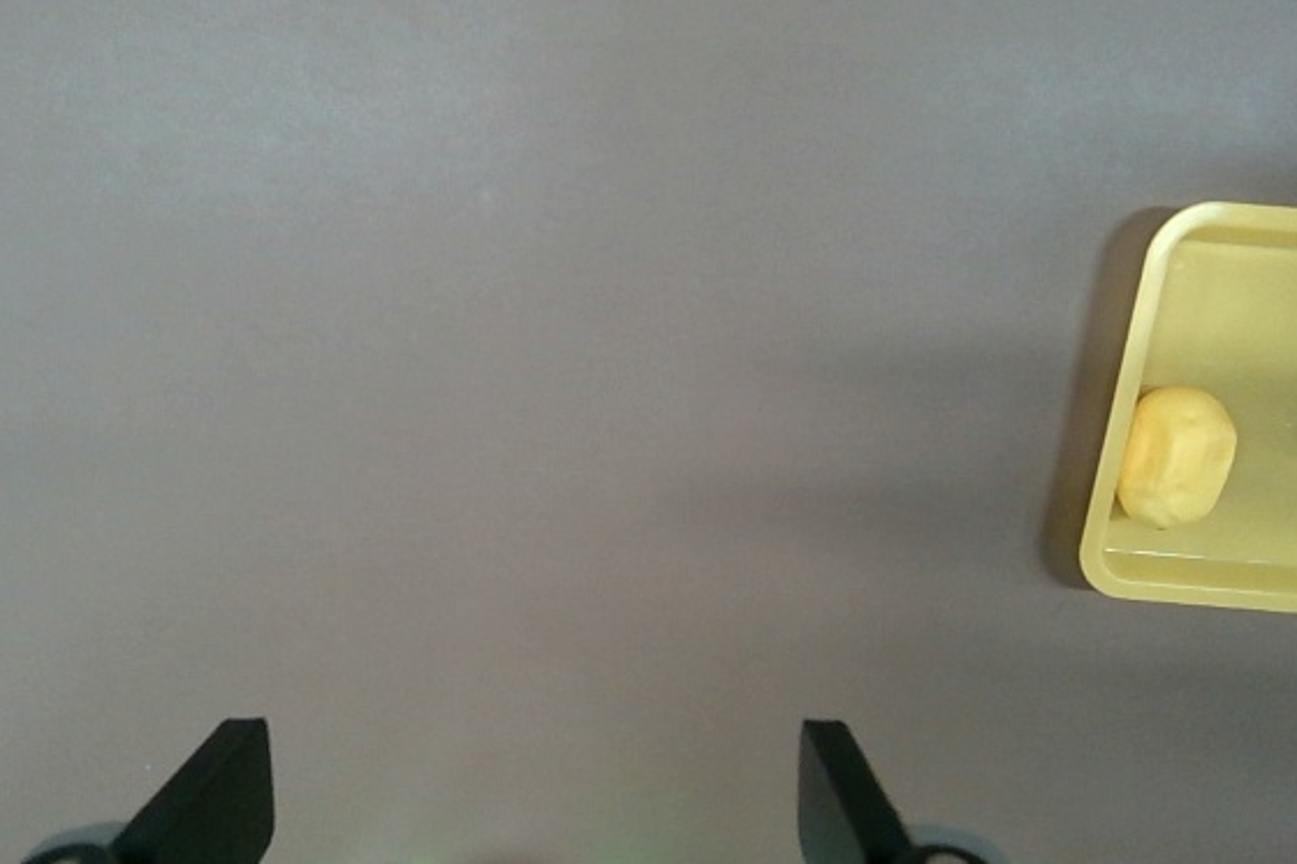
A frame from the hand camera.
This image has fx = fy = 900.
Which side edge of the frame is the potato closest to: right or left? Right
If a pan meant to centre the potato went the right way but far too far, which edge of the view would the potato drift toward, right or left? Left
